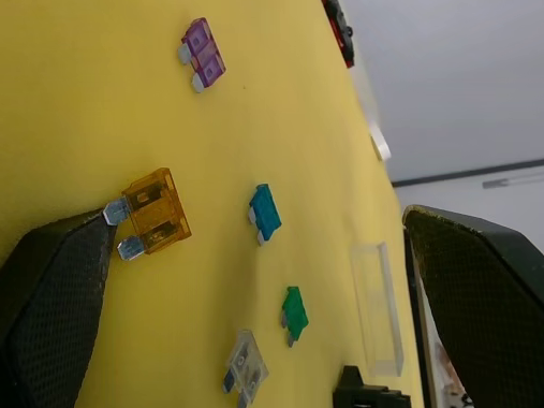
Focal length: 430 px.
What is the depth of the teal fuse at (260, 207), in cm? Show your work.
Real size ≈ 2.0 cm
Opposite edges: (255, 190), (271, 237)
Size in the image = √((271 − 255)² + (237 − 190)²) = 50 px
Depth = focal length × real size / size in the image = 430 × 2.0 / 50 = 17.2 cm
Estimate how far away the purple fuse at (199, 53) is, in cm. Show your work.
Real size ≈ 1.9 cm
Opposite edges: (189, 27), (212, 84)
Size in the image = √((212 − 189)² + (84 − 27)²) = 61 px
Depth = focal length × real size / size in the image = 430 × 1.9 / 61 = 13.4 cm
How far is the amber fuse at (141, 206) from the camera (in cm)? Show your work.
Real size ≈ 1.6 cm
Opposite edges: (132, 183), (160, 250)
Size in the image = √((160 − 132)² + (250 − 183)²) = 73 px
Depth = focal length × real size / size in the image = 430 × 1.6 / 73 = 9.4 cm
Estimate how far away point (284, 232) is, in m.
0.186
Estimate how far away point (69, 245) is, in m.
0.067
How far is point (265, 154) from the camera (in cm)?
18.3
